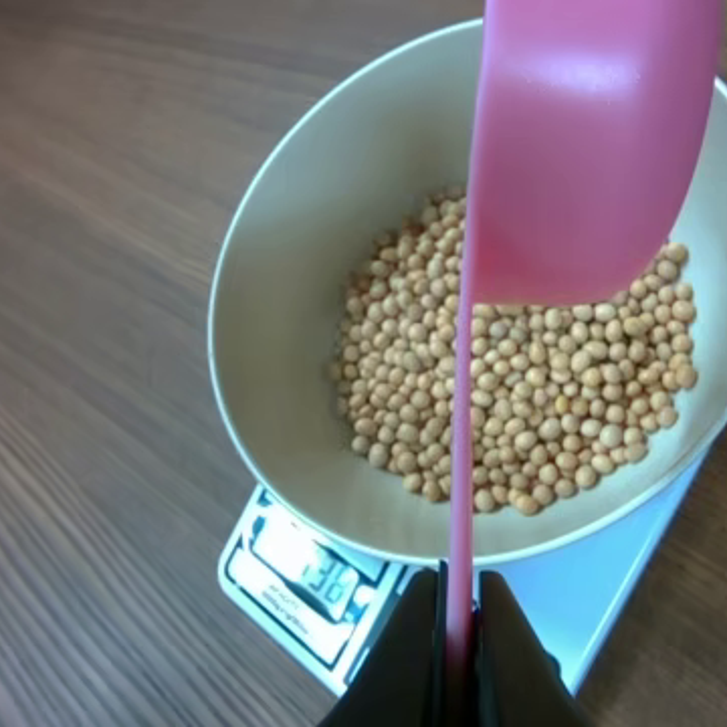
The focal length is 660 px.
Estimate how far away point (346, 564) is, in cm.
25.5
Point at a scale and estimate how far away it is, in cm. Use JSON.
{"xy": [312, 586], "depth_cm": 26.0}
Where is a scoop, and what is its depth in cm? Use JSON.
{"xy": [598, 67], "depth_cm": 9.9}
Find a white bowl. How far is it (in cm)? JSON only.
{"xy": [374, 150], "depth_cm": 23.8}
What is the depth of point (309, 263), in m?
0.241
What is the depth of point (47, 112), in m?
0.470
